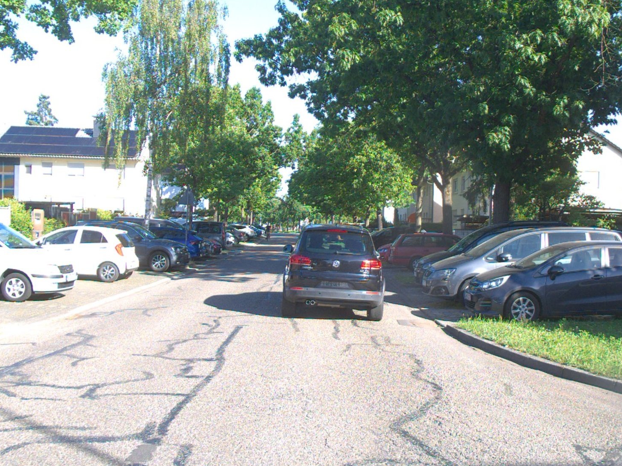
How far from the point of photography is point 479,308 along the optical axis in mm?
12592

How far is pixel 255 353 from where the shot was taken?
8755 mm

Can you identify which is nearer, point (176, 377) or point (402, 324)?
point (176, 377)

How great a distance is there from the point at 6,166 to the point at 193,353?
53.8m

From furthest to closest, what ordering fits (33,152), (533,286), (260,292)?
(33,152) → (260,292) → (533,286)

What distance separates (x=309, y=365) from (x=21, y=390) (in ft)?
10.1

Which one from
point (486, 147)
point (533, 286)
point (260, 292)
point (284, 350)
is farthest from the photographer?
point (486, 147)

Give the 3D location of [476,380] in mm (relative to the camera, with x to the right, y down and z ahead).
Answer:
(1773, 1508, 7261)

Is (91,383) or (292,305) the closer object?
(91,383)

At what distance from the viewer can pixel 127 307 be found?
1476 centimetres

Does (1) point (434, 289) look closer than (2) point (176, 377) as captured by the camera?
No

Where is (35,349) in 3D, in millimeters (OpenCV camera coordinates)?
(-3693, 1495, 9351)

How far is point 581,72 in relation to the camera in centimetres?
1733

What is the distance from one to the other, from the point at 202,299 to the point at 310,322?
4.52m

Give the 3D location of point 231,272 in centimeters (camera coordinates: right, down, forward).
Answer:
(-288, 137, 2504)

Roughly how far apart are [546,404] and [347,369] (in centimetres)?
224

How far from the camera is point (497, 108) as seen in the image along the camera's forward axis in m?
18.3

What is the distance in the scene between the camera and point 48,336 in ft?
35.1

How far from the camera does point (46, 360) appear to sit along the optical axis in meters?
8.55

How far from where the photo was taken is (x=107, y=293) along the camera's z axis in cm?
1730

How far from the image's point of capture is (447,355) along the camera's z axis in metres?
8.81

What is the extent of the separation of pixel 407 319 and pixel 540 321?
98.6 inches

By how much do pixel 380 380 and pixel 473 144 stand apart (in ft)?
49.6
